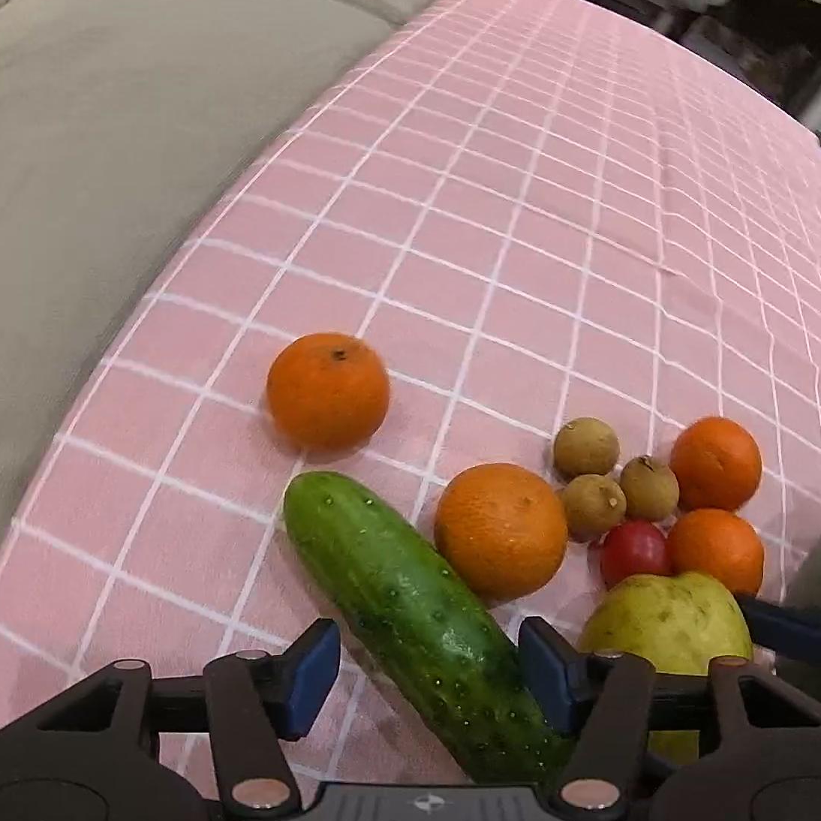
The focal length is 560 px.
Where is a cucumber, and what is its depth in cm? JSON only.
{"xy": [397, 593], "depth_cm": 15.6}
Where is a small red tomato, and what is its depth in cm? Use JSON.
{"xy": [635, 546], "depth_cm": 20.0}
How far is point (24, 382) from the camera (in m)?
0.195
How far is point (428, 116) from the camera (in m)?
0.312
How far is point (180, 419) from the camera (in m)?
0.197
